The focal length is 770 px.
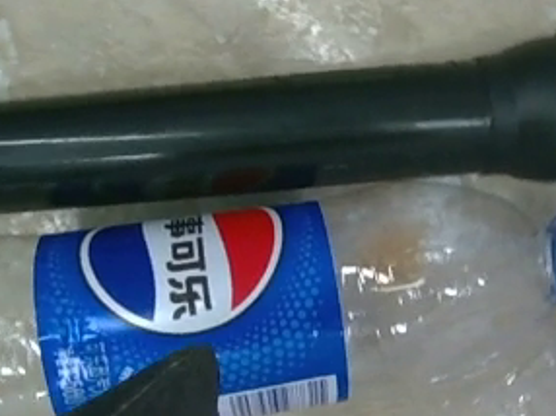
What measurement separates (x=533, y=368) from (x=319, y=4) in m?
0.151

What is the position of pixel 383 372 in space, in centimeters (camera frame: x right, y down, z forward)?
(3.8, 5.9, 27.0)

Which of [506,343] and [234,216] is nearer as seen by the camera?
[234,216]

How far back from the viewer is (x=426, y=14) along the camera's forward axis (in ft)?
0.802

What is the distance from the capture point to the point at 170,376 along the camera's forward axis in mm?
126

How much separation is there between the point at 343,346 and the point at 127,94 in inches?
3.58

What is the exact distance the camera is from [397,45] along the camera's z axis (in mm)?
246

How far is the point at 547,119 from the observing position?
0.211 meters

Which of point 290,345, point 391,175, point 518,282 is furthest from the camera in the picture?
point 518,282

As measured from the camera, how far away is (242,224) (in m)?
0.215

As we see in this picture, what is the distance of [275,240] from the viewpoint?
8.27 inches

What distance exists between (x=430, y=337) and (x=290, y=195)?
0.242ft

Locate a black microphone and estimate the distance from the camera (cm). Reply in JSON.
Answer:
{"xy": [263, 137], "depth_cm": 21.7}

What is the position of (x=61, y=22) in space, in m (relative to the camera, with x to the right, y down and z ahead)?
(-0.061, -0.053, 0.239)

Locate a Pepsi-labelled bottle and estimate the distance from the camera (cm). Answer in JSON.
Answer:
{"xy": [195, 306], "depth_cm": 20.3}

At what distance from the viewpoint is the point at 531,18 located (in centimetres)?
24.7

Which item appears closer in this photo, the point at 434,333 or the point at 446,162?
the point at 446,162

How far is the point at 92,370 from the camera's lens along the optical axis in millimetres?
202

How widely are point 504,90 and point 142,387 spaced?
140 mm
